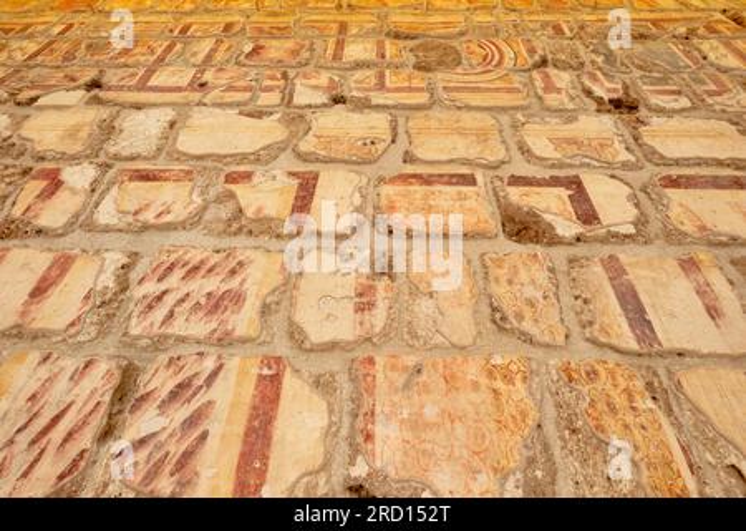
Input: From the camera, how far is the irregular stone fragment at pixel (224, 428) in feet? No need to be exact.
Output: 4
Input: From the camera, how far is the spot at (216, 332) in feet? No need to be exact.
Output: 5
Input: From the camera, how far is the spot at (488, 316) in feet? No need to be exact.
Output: 5
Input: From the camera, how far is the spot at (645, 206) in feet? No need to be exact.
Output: 6
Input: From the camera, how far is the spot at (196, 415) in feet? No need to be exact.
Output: 4
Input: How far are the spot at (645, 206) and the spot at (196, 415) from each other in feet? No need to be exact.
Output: 4
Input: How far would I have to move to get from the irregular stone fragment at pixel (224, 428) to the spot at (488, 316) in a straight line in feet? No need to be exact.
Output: 2
